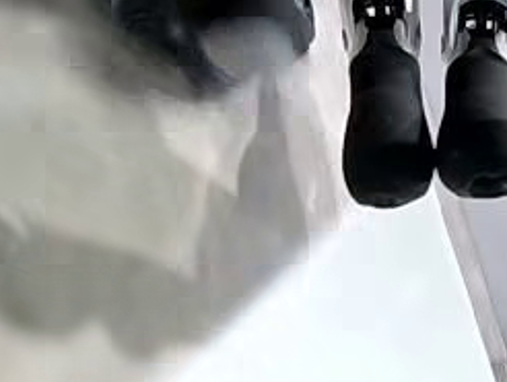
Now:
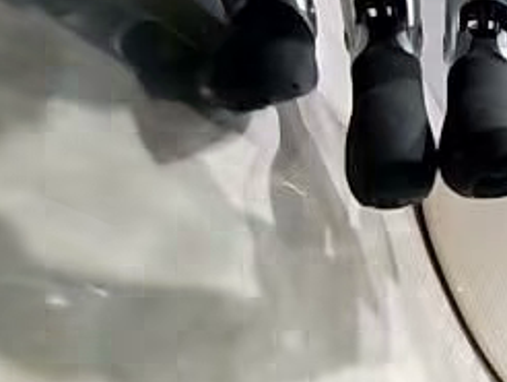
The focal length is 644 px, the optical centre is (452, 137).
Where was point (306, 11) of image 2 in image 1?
on the gripper
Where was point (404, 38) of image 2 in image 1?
on the gripper
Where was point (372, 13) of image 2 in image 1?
on the gripper
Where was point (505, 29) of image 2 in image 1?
on the gripper
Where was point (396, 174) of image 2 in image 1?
on the gripper
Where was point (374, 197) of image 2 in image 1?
on the gripper
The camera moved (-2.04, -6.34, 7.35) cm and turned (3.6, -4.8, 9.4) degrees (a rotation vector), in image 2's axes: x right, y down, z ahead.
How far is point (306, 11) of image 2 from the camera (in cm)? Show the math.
In image 1: it moves with the camera, so can't triangulate
Depth by eye ≈ 13.2 cm
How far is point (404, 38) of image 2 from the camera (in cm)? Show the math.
In image 1: it moves with the camera, so can't triangulate
Depth by eye ≈ 14.3 cm
